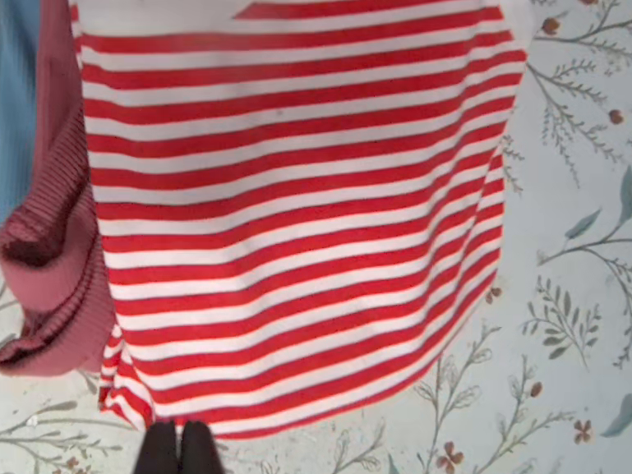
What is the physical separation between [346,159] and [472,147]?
2.34 inches

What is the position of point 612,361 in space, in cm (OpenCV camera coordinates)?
(15.0, 5.7, 35.4)

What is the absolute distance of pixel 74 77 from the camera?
0.529 ft

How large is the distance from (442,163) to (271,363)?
91 mm

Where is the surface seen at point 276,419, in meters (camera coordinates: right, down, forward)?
(-0.016, 0.055, 0.198)

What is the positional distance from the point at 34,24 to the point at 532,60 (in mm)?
244

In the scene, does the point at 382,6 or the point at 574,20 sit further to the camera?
the point at 574,20

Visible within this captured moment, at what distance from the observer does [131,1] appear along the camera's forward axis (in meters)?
0.139

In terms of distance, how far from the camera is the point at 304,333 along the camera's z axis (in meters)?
0.196

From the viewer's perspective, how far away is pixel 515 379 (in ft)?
1.050

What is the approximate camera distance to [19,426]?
196mm

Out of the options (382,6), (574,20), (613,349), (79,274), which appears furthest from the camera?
(613,349)

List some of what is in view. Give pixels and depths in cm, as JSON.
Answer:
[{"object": "blue garment", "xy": [15, 59], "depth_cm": 16.2}]

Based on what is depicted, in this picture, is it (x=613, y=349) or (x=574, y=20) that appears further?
(x=613, y=349)

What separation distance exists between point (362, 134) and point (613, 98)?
0.668 feet

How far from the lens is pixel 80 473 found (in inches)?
8.28

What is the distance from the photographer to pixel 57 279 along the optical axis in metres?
0.152

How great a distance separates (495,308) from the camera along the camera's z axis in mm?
308
